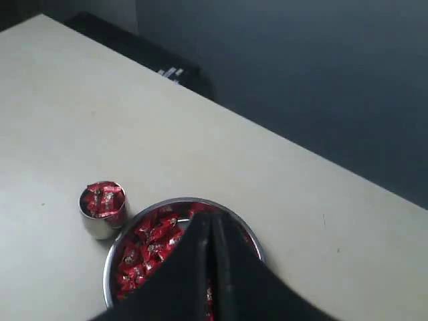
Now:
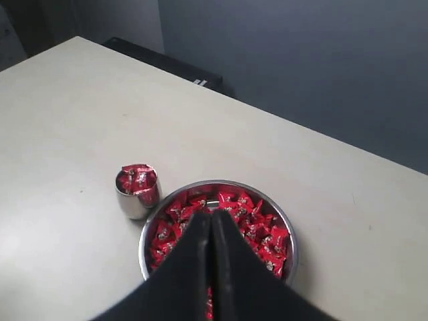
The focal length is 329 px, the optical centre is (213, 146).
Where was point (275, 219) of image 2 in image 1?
[247, 242]
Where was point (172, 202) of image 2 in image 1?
[141, 221]
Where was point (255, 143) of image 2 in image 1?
[231, 153]
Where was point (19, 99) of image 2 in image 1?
out of view
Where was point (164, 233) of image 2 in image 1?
[131, 257]
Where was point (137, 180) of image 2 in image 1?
[103, 201]
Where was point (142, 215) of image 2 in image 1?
[109, 235]
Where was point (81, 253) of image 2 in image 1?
[41, 277]
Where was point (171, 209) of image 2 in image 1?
[140, 229]
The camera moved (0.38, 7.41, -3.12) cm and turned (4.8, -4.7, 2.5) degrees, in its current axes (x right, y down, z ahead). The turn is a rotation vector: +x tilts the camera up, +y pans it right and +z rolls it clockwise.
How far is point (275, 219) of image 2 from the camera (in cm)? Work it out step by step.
In image 1: (247, 242)
Lens distortion: small
Corrected for the turn = (247, 242) rotated by (-4.8, 4.7, -2.5) degrees = (281, 272)
Parallax in y = 272 - 219 = 53 px
Pixels from centre = 272 - 146 = 126 px
Depth = (focal length × move down - pixels from centre × move ahead) / parallax = (329 × 7.41 - 126 × (-3.12)) / 53 = (2437.89 - (-393.12)) / 53 = 2831.01 / 53 = 53.4 cm
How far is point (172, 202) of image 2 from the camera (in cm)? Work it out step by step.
In image 1: (141, 221)
Lens distortion: small
Corrected for the turn = (141, 221) rotated by (-4.8, 4.7, -2.5) degrees = (171, 252)
Parallax in y = 252 - 202 = 50 px
Pixels from centre = 252 - 146 = 106 px
Depth = (focal length × move down - pixels from centre × move ahead) / parallax = (329 × 7.41 - 106 × (-3.12)) / 50 = (2437.89 - (-330.72)) / 50 = 2768.61 / 50 = 55.4 cm
